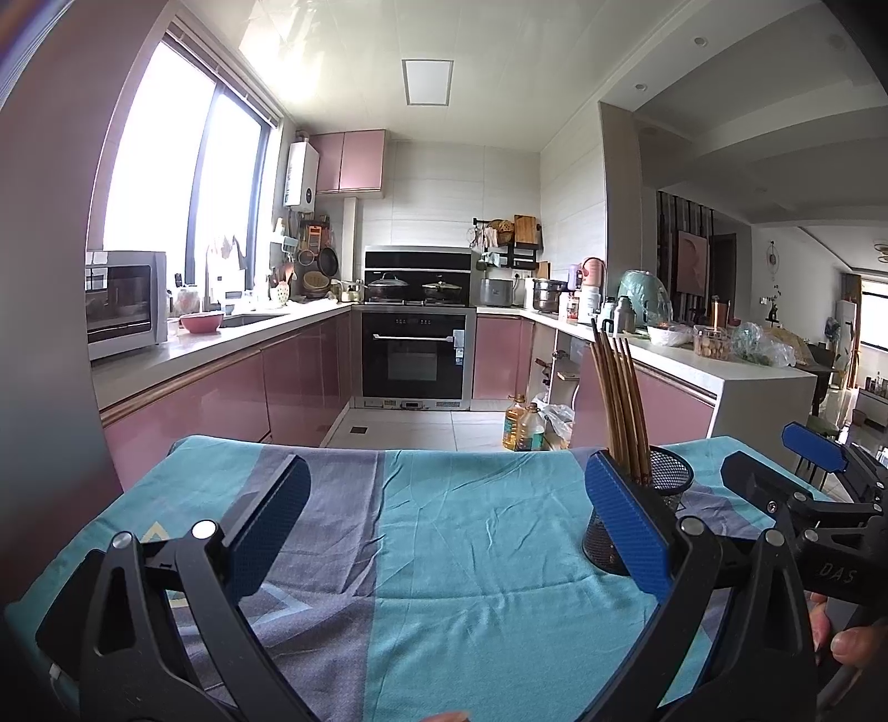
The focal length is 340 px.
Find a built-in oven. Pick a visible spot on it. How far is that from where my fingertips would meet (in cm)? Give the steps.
Where the fingertips would meet: at (446, 448), depth ≈ 13.1 cm
Built-in oven: at (417, 354), depth ≈ 250.4 cm
Forward = object depth − fingertip depth = 250.4 − 13.1 = 237.3 cm
Right of the fingertips ≈ -21.6 cm
Down from the fingertips ≈ -6.7 cm
Total distance = √(forward² + right² + down²) = √(237.3² + (-21.6)² + (-6.7)²) = 238.4 cm
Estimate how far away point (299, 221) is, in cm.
244.6
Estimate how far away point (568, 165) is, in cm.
212.0
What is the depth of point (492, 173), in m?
2.750
